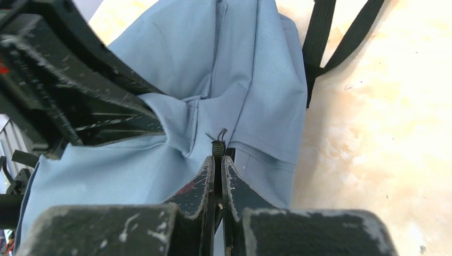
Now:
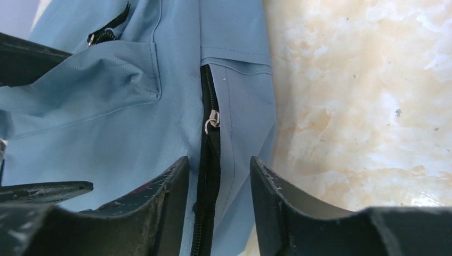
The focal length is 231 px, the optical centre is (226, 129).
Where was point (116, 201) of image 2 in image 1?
on the gripper
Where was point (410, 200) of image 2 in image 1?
out of view
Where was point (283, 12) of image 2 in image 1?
[333, 108]
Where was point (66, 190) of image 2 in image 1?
moved
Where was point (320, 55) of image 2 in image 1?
[359, 163]
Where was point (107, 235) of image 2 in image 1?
on the gripper
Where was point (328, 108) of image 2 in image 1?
hidden
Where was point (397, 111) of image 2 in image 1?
[421, 247]
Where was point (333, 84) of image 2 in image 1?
[364, 196]
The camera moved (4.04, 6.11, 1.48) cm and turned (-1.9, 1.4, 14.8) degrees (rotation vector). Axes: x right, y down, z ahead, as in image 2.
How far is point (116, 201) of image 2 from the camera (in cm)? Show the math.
In image 1: it moves with the camera, so can't triangulate
Depth by eye: about 7.9 cm
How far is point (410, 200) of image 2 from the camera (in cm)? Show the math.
In image 1: out of view, so can't triangulate
Depth by eye: about 16.8 cm
